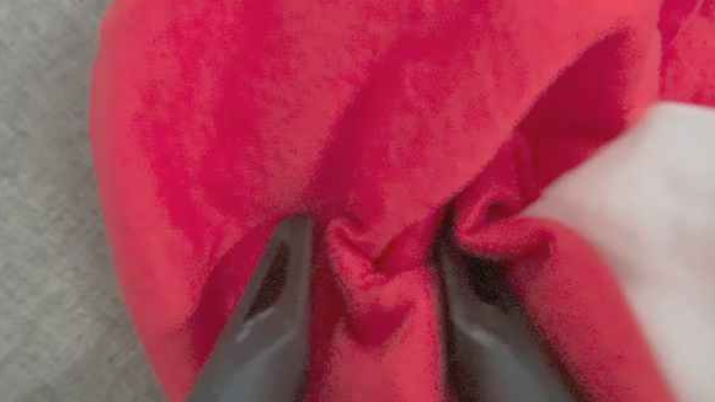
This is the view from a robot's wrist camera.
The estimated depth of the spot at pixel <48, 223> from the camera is 114 mm.
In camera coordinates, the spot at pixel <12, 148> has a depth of 117 mm.
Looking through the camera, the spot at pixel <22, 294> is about 110 mm away.
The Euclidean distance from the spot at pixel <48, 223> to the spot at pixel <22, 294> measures 13 mm.
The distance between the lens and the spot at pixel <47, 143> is 119 mm.
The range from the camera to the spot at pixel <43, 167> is 117 mm.
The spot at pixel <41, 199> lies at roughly 115 mm from the camera.
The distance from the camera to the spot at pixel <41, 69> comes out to 124 mm.
